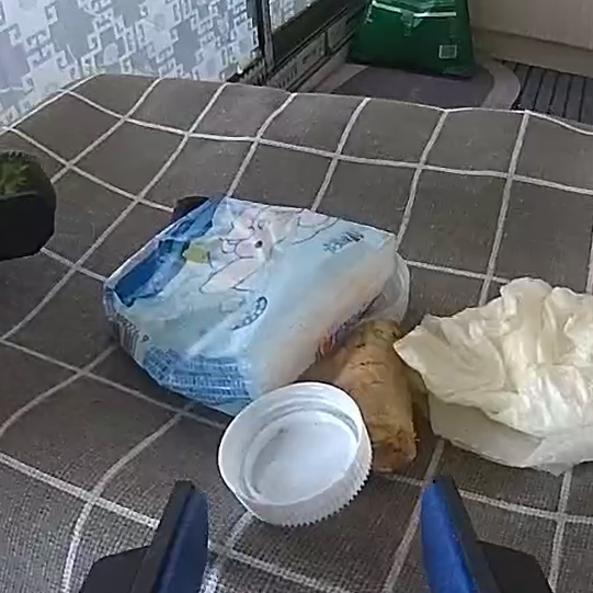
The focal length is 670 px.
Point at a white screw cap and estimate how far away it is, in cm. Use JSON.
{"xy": [294, 453], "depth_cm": 13.8}
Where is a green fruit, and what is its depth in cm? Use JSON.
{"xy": [9, 175], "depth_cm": 17.5}
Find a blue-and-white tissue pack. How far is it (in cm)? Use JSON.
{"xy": [239, 294], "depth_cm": 16.7}
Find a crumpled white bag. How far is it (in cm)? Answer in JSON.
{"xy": [544, 371], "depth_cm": 15.4}
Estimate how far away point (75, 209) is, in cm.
23.2
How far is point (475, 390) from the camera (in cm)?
15.4
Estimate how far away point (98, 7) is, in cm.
70.2
